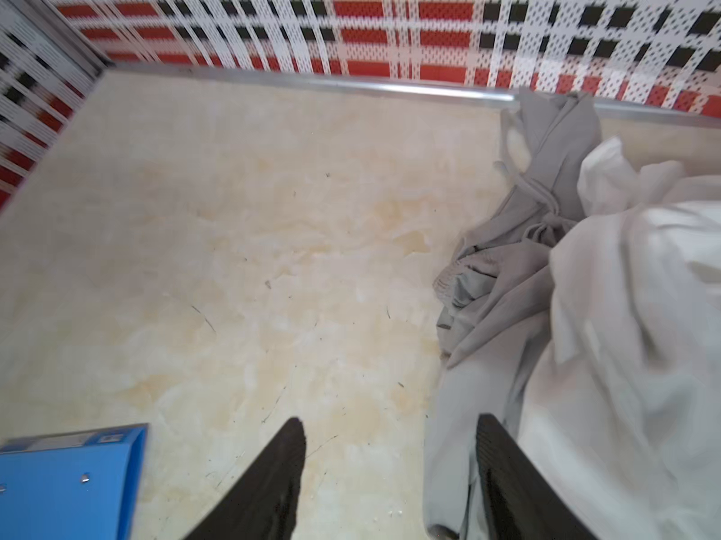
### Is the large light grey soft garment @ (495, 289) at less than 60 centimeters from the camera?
yes

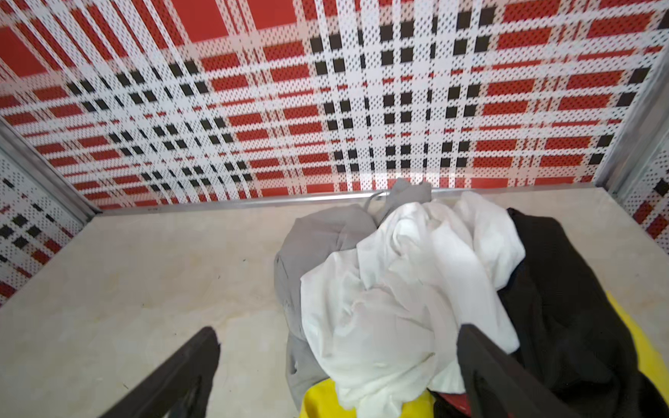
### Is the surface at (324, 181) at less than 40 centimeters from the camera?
no

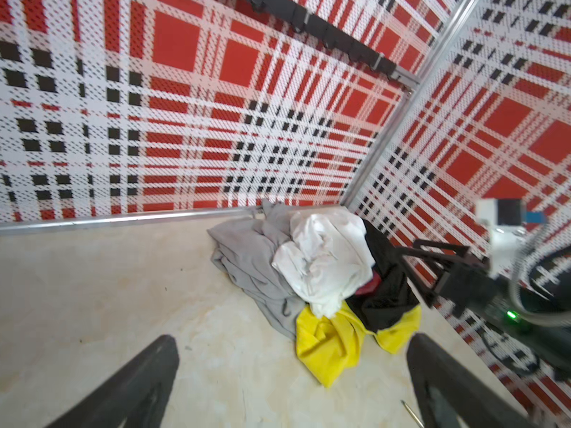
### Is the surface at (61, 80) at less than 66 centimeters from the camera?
yes

